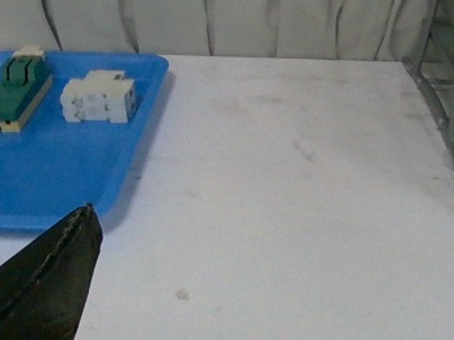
Toward which side of the image, left or right, must the white rectangular block at [98, 97] move to be horizontally centred?
Answer:
right
Which direction, right or left, would a robot push the white rectangular block at [98, 97] to get it to the green-and-cream switch at [13, 90]?
Answer:
left
Quick one: the white rectangular block at [98, 97] narrower than 2 inches?
Answer:
nope
